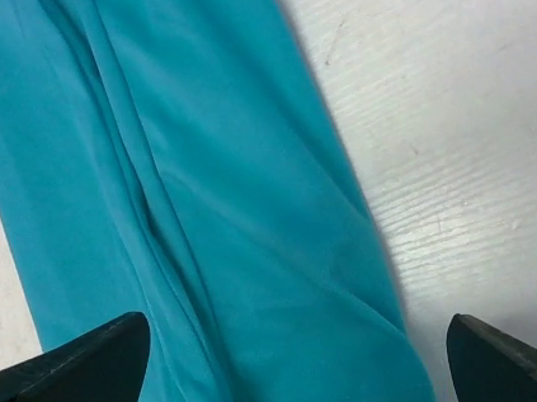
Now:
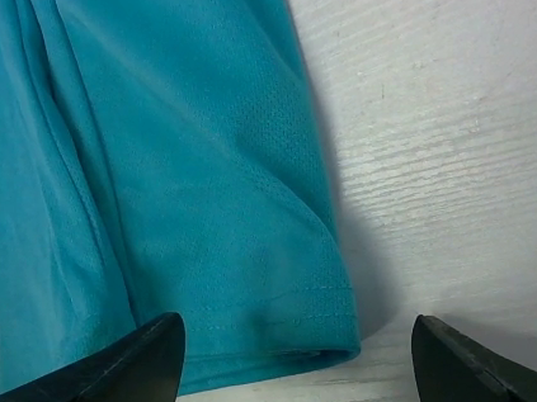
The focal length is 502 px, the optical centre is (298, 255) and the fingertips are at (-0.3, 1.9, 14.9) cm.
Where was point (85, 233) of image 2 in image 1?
[198, 352]
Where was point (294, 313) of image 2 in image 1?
out of view
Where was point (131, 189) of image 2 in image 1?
[227, 310]
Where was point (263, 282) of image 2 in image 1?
[351, 381]
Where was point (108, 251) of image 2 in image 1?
[216, 364]
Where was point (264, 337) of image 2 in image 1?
out of view
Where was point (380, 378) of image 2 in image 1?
out of view
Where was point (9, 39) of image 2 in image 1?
[117, 195]
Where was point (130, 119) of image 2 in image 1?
[224, 254]
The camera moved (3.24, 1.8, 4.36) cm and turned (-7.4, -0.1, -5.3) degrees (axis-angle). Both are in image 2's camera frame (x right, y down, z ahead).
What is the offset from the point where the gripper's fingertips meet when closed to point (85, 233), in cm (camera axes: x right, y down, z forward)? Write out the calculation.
Same point in image 1: (198, 352)
Lens distortion: small
Without the rotation = (198, 352) rotated by (7.4, 0.1, 5.3) degrees = (195, 277)
Shift in x = 195 - 85 = 110 px
Pixels from centre = 195 - 298 = -103 px
Depth = (focal length × move right - pixels from centre × move ahead) / shift = (502 × 3.24 - (-103) × 4.36) / 110 = (1626.48 - (-449.08)) / 110 = 2075.56 / 110 = 18.9 cm
Right of the camera = (x - centre x) × depth / focal length = (85 - 298) × 18.9 / 502 = -8.0 cm
Down from the camera = (y - centre y) × depth / focal length = (233 - 255) × 18.9 / 502 = -0.8 cm
From the fingertips = (right, down, depth) - fingertips = (-8.0, -0.8, 18.9) - (-0.3, 1.9, 14.9) = (-7.7, -2.7, 4.0) cm
Between the fingers? no
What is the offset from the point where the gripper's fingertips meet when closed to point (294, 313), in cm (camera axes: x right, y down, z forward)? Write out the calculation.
Same point in image 1: out of view, so can't triangulate
Depth by eye ≈ 17.0 cm
Right of the camera = (x - centre x) × depth / focal length = (294 - 298) × 17.0 / 502 = -0.1 cm
Down from the camera = (y - centre y) × depth / focal length = (313 - 255) × 17.0 / 502 = 2.0 cm
From the fingertips = (right, down, depth) - fingertips = (-0.1, 2.0, 17.0) - (-0.3, 1.9, 14.9) = (0.2, 0.1, 2.1) cm
Between the fingers? maybe
